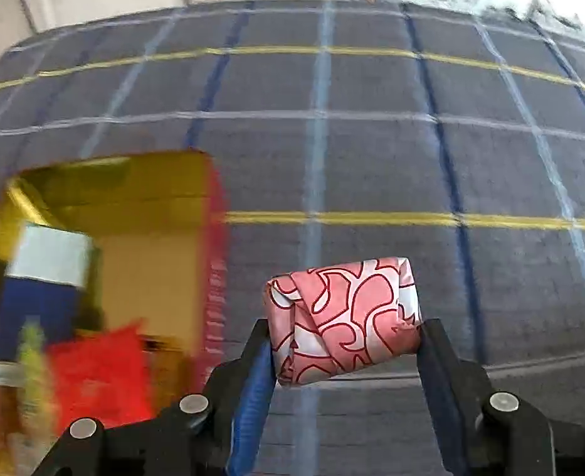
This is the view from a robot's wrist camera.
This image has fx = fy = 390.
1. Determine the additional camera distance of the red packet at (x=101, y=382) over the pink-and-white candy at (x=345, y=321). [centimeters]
That's about 5.1cm.
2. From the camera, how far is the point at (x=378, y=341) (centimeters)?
It's roughly 10.8cm from the lens.
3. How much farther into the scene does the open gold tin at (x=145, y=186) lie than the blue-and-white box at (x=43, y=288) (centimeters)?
Close to 5.3cm.
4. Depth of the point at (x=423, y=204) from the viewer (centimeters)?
About 26.4cm from the camera.
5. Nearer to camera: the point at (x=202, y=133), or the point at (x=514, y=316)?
Pretty sure it's the point at (x=514, y=316).
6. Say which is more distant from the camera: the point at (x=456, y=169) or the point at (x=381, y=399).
the point at (x=456, y=169)
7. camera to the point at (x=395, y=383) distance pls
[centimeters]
20.1cm from the camera.
